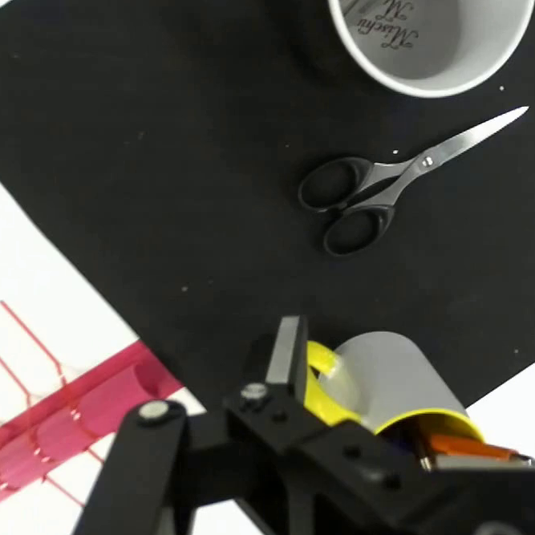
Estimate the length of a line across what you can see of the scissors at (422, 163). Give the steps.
True span ~ 13.9 cm
Edges: (336, 210), (527, 108)
Apparent span = sqrt((527 - 336)**2 + (210 - 108)**2) = 217 px
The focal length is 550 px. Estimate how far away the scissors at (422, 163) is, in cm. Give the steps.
Distance from the camera = focal length * true span / apparent span = 550 * 13.9 / 217 = 35.2 cm
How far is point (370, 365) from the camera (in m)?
0.34
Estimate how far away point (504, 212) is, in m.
0.37
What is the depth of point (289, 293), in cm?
35.4
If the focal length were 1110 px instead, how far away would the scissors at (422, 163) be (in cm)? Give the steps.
Distance from the camera = focal length * true span / apparent span = 1110 * 13.9 / 217 = 71.1 cm
